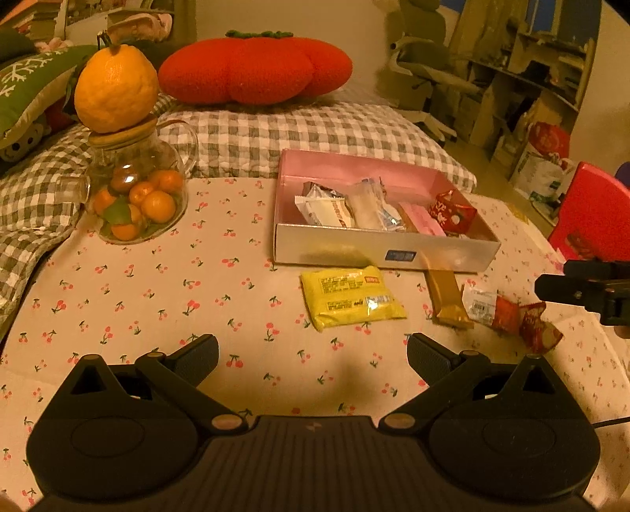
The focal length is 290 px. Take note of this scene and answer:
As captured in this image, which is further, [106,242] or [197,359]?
[106,242]

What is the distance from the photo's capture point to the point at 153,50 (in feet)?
1.80

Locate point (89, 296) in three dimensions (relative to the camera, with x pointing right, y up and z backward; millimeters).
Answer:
(-224, -29, -232)

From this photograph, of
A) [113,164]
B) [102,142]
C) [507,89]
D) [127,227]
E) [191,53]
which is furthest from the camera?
[507,89]

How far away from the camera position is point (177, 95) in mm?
377

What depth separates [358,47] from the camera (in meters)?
1.72

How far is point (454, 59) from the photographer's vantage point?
65.64 inches

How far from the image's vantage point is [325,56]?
15.96 inches

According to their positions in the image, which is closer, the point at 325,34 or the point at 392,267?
the point at 392,267

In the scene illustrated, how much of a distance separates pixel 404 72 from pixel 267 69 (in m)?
1.67

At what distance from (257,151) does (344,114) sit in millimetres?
187

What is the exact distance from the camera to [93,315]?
0.22 meters

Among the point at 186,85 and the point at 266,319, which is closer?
the point at 266,319

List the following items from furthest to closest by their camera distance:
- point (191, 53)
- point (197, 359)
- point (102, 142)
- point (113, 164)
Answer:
point (191, 53) > point (113, 164) > point (102, 142) > point (197, 359)

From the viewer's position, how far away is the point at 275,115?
16.75 inches

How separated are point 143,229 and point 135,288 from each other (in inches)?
3.08

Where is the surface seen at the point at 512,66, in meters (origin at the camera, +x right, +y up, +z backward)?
(1.649, 1.654, -1.537)

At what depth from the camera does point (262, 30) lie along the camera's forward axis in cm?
156.0

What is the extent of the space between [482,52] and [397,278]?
8.261 feet

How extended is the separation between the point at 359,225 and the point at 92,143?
1.000 ft

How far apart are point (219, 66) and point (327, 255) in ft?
1.08

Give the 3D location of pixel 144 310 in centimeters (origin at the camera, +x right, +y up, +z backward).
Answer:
(-15.4, -3.9, -23.6)

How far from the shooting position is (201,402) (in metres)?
0.07
